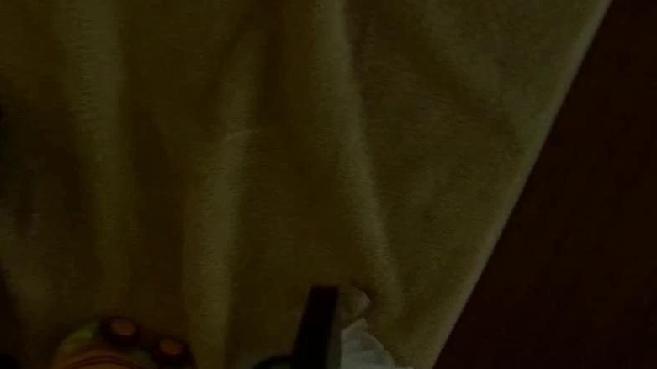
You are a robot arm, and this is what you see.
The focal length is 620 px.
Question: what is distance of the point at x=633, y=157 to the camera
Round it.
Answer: It's 47 cm away.

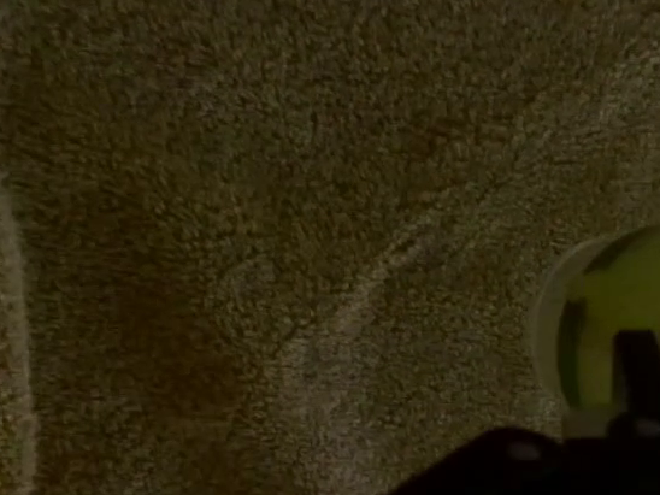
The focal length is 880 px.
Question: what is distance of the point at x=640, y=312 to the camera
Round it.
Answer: It's 17 cm away.

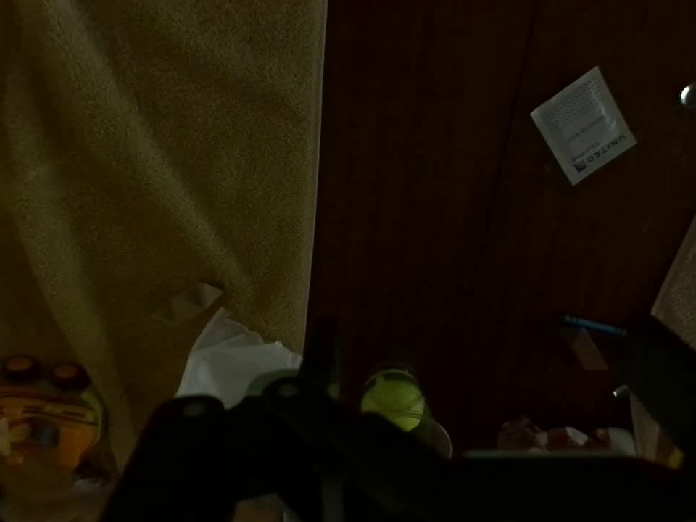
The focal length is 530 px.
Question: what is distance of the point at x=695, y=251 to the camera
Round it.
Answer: It's 50 cm away.

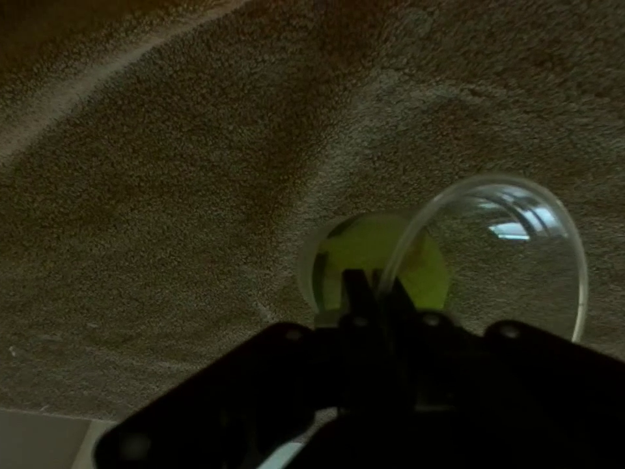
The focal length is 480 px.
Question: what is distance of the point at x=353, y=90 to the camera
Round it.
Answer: It's 30 cm away.

